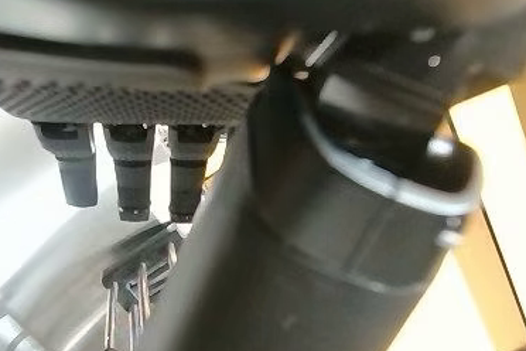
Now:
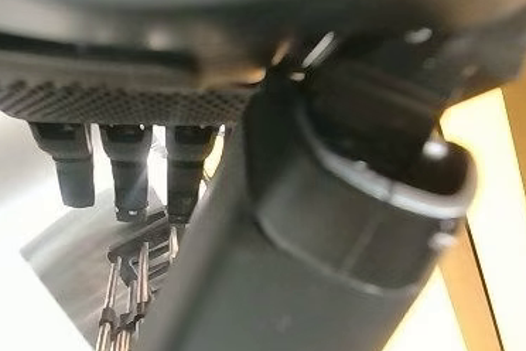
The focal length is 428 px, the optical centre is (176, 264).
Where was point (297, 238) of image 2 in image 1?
moved
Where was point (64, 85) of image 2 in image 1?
on the gripper
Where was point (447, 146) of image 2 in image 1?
on the gripper
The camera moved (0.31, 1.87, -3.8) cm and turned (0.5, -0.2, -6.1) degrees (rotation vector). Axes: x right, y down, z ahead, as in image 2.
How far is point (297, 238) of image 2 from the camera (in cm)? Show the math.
Same point in image 1: it moved, so can't triangulate
Depth ≈ 5.6 cm
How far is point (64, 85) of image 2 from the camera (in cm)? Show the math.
Same point in image 1: it moves with the camera, so can't triangulate
Depth ≈ 6.8 cm
